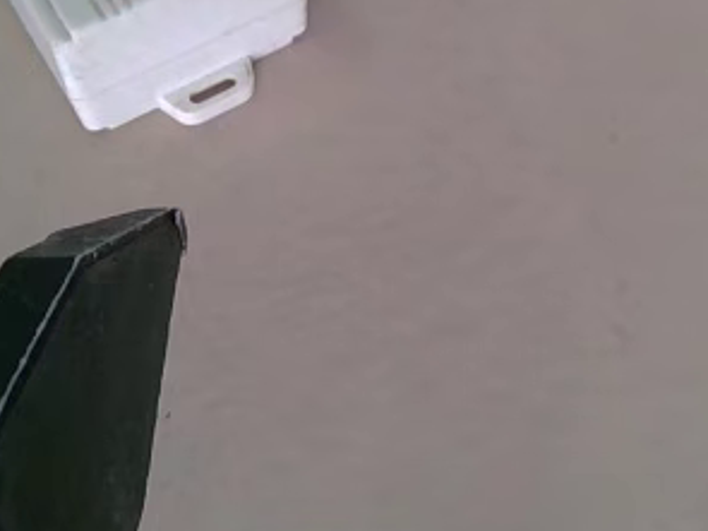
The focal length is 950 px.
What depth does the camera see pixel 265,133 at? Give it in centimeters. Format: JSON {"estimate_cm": 22.5}
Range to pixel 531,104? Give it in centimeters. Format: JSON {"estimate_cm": 23.1}
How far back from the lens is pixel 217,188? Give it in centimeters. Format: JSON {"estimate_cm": 21.8}
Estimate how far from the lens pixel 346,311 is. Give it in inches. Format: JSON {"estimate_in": 8.2}
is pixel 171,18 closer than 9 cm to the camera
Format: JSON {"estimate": false}
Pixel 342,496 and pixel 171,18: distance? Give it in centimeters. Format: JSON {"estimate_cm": 10.5}
